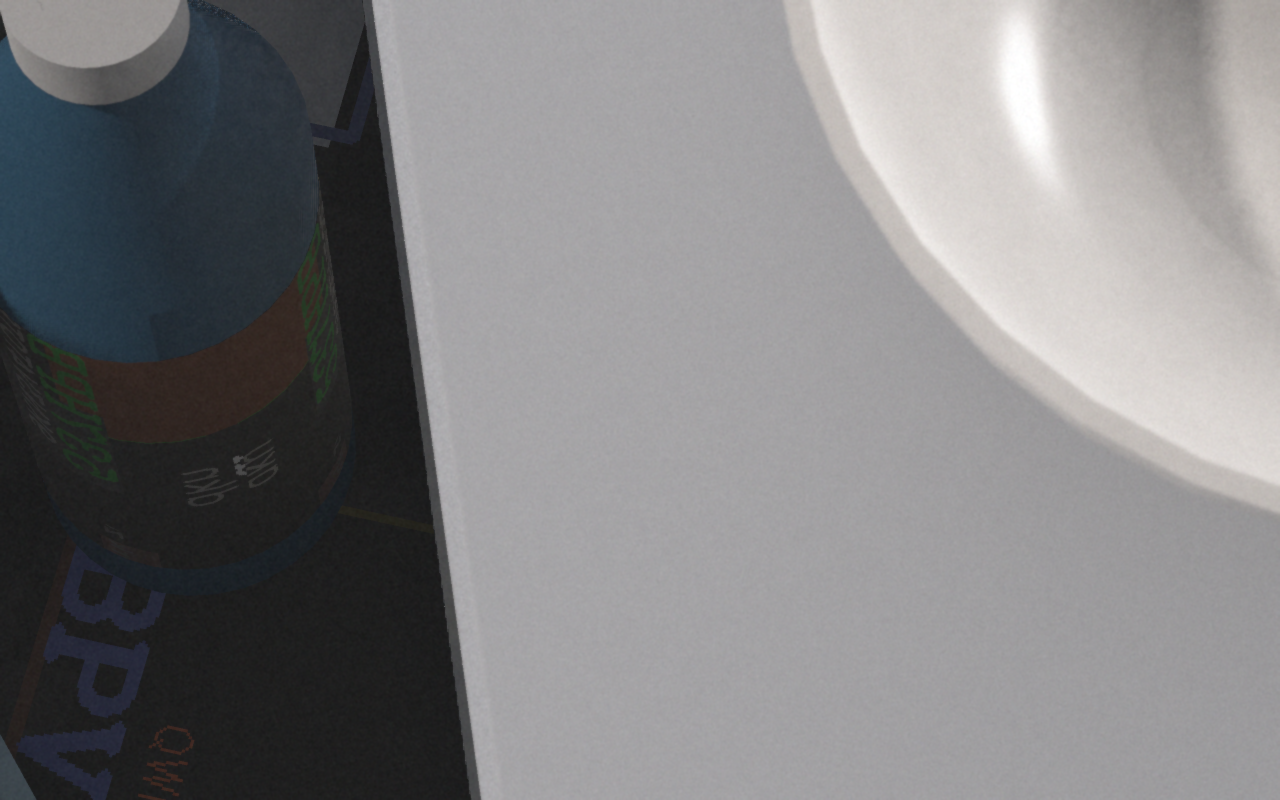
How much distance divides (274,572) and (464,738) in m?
0.059

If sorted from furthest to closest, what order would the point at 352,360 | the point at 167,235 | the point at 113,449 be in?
1. the point at 352,360
2. the point at 113,449
3. the point at 167,235

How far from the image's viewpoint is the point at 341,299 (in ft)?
2.890

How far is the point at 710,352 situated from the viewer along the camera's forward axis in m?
0.493

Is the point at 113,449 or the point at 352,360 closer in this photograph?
the point at 113,449

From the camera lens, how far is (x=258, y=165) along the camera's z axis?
0.726m

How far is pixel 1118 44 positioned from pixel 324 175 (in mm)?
407

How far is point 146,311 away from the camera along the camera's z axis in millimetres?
729

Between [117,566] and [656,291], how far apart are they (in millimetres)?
373

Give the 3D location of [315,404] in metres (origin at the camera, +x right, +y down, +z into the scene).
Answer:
(-0.062, 0.001, 0.807)

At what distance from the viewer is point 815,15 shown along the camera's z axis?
18.08 inches

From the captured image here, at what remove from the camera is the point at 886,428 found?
0.489 metres

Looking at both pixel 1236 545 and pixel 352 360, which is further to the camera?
pixel 352 360

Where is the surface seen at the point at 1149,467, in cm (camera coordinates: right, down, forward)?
(5.4, 0.7, 44.5)

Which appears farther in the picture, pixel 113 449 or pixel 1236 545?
pixel 113 449

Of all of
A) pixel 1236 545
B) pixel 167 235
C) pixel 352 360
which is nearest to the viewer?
pixel 1236 545

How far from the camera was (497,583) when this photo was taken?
1.578ft

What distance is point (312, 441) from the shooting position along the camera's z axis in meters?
0.818

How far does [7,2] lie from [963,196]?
0.825ft

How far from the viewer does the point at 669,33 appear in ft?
1.670

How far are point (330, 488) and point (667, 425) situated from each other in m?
0.364

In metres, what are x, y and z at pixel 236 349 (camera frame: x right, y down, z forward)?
(-0.072, -0.009, 0.755)

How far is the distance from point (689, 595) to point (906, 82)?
6.4 cm
